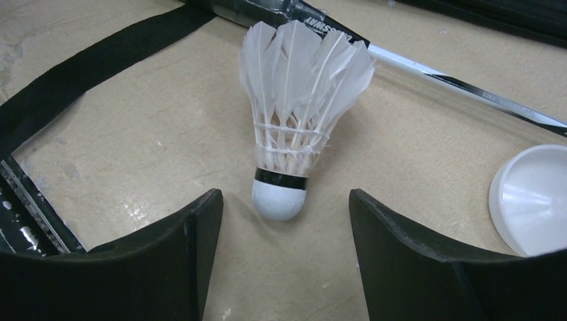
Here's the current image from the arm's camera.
Suppose someone pokes the round white lid near (531, 200) so it slides right in the picture; does it go away from the centre or toward the centre of the frame?
=> away from the centre
Measuring horizontal pixel position from the image's left edge, is the white feather shuttlecock near (294, 114) farther from that edge than the racket shaft near (428, 70)?
=> no
If the picture were mirrored top-to-bottom, would the round white lid near (531, 200) then sit nearer the bottom edge than the white feather shuttlecock near (294, 114)?
=> no
After a left-right flip of the picture, where would the round white lid near (531, 200) sit relative to the white feather shuttlecock near (294, 114): left or right?
=> left
